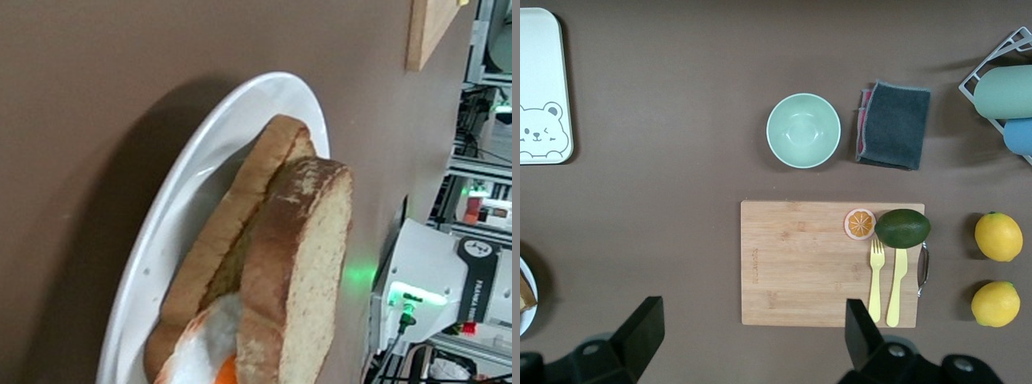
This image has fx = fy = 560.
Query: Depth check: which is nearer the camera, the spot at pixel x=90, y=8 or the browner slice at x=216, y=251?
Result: spot at pixel x=90, y=8
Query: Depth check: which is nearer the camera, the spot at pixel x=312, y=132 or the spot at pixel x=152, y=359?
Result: spot at pixel x=152, y=359
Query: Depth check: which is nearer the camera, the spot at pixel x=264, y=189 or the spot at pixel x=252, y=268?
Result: spot at pixel x=252, y=268
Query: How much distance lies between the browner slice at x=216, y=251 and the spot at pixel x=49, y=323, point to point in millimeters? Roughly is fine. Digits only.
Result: 80
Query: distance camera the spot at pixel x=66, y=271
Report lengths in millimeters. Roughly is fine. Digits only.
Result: 184
